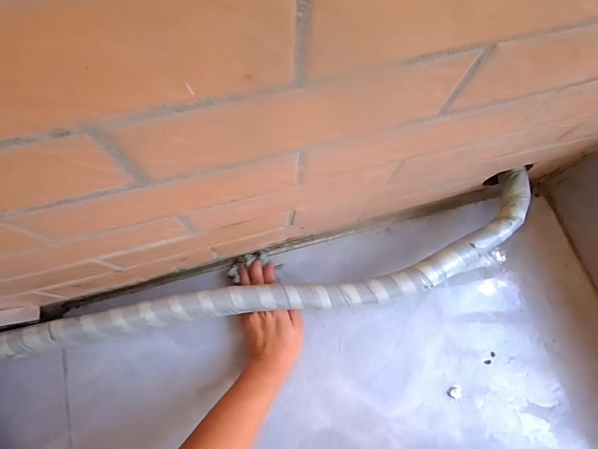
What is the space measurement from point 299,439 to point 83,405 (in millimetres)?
292

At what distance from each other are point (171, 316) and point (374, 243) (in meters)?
0.309

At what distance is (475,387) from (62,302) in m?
0.584

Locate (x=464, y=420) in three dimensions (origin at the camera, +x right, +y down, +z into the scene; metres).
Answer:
(0.224, 0.266, 0.459)

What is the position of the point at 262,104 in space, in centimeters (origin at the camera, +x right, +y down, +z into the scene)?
(-1.9, -6.1, 17.0)

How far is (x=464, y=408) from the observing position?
1.514 feet

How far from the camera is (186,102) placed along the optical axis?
156 millimetres

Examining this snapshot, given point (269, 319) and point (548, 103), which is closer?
point (548, 103)

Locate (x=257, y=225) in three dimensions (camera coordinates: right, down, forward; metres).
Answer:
(-0.049, 0.002, 0.388)

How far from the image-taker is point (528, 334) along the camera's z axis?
0.497 meters

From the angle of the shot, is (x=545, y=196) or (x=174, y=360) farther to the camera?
(x=545, y=196)

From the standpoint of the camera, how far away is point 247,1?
117mm

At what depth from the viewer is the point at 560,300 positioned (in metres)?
0.515

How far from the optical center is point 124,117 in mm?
153

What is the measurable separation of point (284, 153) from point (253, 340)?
293 mm

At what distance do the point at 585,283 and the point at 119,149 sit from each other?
0.641 metres

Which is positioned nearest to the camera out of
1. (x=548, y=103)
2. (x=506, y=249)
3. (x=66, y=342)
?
(x=548, y=103)

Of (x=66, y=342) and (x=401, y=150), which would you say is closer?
(x=401, y=150)

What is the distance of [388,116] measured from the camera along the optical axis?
21.8 centimetres

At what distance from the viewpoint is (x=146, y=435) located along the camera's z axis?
0.433m

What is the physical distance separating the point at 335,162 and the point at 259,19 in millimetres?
151

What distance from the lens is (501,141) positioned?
1.117ft

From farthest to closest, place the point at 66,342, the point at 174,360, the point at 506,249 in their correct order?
the point at 506,249, the point at 174,360, the point at 66,342
